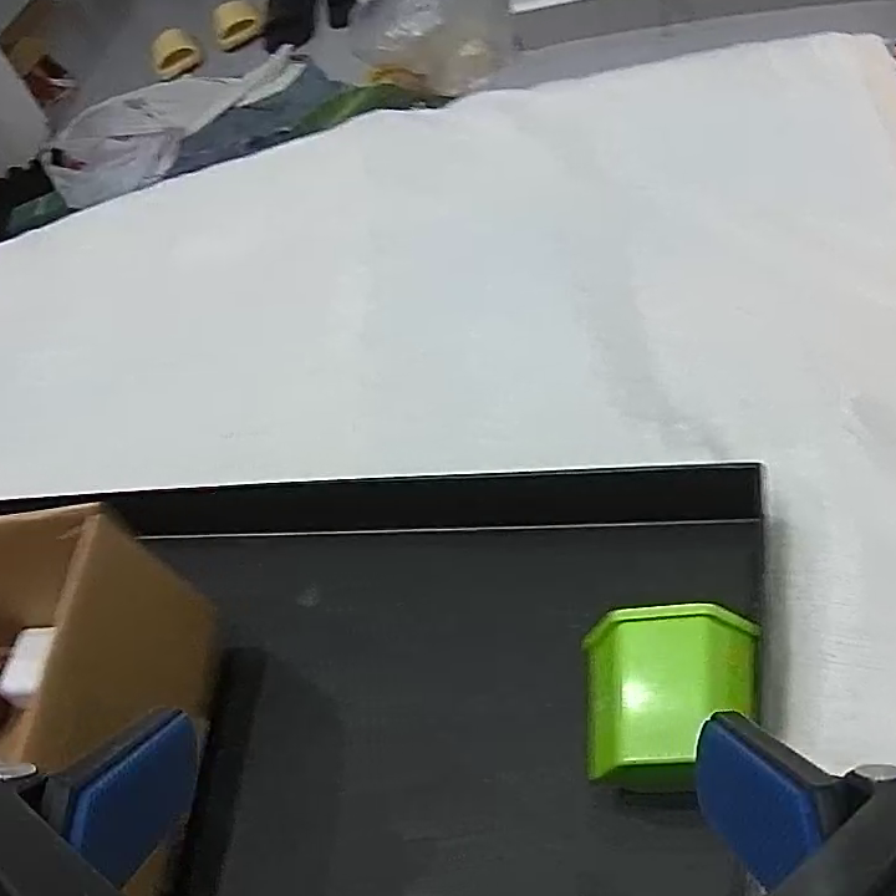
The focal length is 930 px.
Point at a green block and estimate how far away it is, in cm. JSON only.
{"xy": [668, 668], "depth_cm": 26.1}
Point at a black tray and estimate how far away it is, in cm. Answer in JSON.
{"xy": [400, 815], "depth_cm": 30.7}
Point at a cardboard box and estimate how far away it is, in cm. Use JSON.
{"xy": [137, 635], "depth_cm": 30.5}
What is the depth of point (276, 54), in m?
1.512
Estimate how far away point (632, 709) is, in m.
0.259
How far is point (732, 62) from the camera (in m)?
0.467
